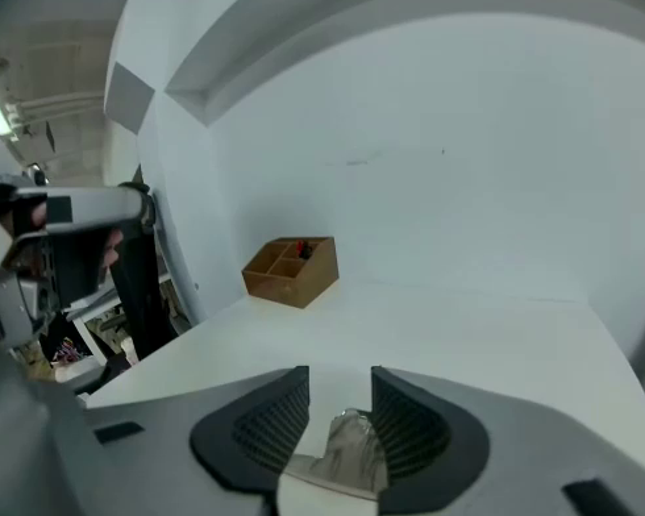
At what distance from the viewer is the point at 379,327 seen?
33.9 centimetres

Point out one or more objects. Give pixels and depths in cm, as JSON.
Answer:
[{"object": "box", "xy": [291, 267], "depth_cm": 47.5}]

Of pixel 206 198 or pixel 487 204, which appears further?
pixel 206 198

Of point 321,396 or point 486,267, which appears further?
point 486,267

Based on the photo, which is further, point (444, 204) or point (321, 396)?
point (444, 204)

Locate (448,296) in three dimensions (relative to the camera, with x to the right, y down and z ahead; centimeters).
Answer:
(26.8, 8.1, 37.2)

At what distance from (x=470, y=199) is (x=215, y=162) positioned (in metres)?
0.84

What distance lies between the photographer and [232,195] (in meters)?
0.70

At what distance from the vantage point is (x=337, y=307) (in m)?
0.42

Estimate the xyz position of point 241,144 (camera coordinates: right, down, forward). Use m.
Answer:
(-0.268, -0.376, 0.593)

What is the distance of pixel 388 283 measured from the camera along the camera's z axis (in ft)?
1.53

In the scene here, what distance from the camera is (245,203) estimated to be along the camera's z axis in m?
0.67

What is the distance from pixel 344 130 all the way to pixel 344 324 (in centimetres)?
41.5

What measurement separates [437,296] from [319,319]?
257 millimetres

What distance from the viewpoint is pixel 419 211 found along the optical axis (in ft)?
1.23

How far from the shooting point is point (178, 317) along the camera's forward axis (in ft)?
6.54

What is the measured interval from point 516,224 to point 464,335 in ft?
0.76

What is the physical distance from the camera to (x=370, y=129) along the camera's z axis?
1.229 feet
